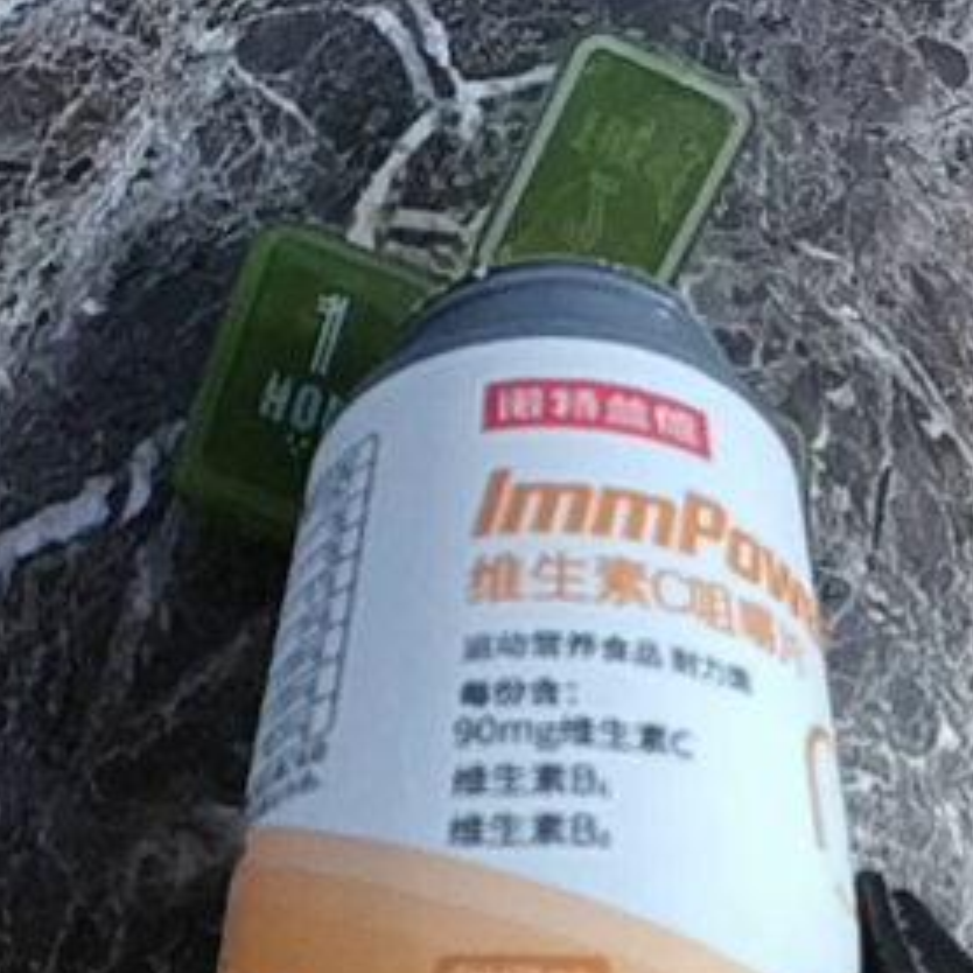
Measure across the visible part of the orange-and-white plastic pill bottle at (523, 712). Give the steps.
Physical size: about 4.5 cm
Opposite edges: (264, 712), (827, 712)
Apparent size = 827 - 264 = 563 px
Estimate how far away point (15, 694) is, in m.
0.14
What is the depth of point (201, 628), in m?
0.15
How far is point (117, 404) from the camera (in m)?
0.16
